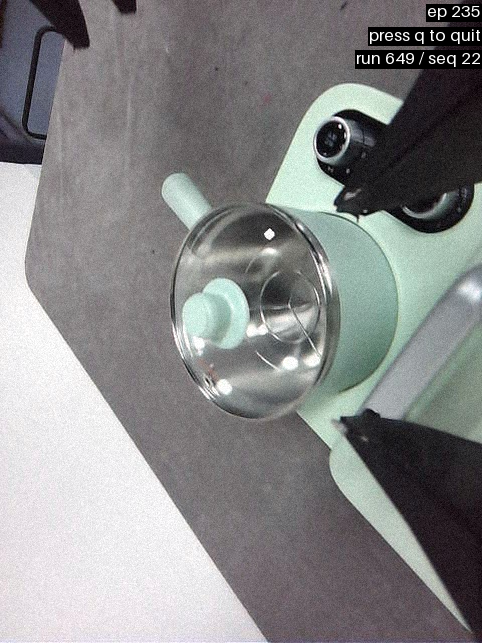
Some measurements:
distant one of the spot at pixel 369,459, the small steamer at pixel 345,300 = the small steamer at pixel 345,300
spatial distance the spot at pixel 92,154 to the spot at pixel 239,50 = 325 mm
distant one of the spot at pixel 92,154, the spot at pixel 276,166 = the spot at pixel 92,154
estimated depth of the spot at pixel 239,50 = 495 mm
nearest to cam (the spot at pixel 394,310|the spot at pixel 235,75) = the spot at pixel 394,310
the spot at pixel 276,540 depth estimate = 525 mm
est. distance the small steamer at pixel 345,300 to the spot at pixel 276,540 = 358 mm
